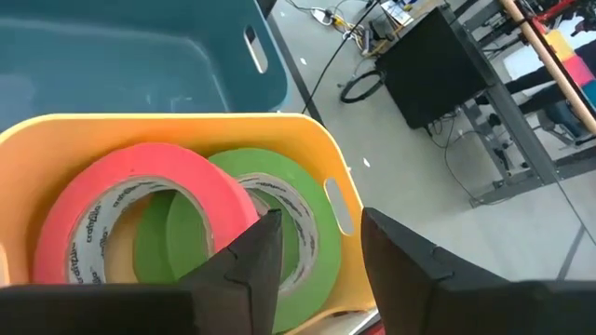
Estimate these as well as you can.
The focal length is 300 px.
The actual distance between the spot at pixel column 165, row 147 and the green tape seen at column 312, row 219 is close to 11.3 cm.
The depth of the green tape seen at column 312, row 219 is 22.3 cm.
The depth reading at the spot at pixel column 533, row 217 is 274.9 cm.
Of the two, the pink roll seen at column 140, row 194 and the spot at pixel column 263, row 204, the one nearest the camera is the pink roll seen at column 140, row 194.
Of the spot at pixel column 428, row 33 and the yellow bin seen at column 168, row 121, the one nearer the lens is the yellow bin seen at column 168, row 121.
